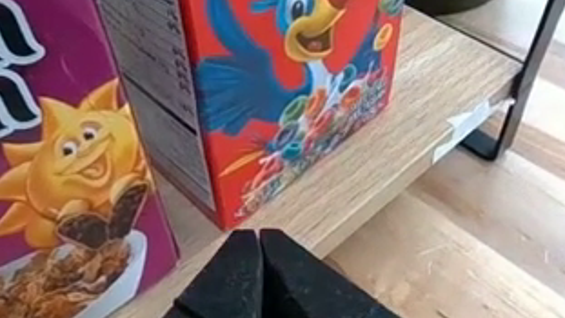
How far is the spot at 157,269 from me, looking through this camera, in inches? around 6.1 inches
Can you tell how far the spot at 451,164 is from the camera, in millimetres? around 244 millimetres
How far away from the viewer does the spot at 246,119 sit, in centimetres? around 14.5 centimetres
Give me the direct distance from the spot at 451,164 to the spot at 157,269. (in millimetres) around 137 millimetres
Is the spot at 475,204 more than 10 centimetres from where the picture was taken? yep
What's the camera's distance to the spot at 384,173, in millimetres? around 185 millimetres
